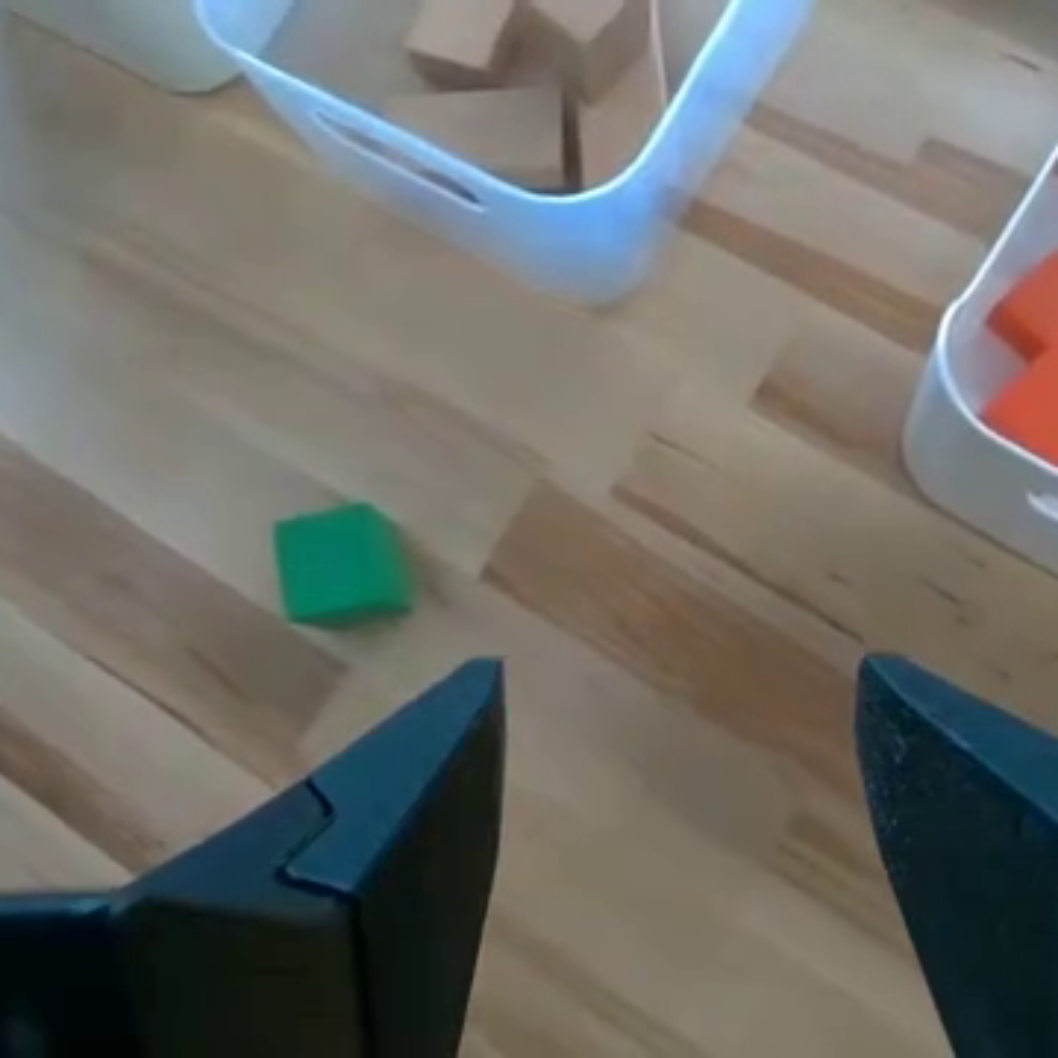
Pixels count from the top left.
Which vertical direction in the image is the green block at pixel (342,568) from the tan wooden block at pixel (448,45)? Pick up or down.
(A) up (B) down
(B)
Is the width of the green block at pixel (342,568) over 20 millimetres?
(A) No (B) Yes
(B)
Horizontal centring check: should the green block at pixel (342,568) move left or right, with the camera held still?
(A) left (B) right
(B)
